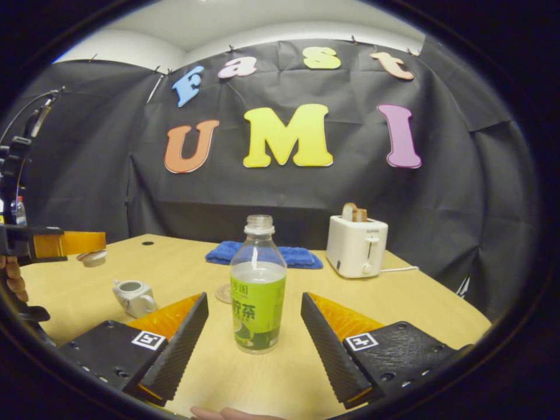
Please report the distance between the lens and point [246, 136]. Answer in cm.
75.1

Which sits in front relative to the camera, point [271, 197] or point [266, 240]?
point [266, 240]

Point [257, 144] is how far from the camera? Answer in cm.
73.3

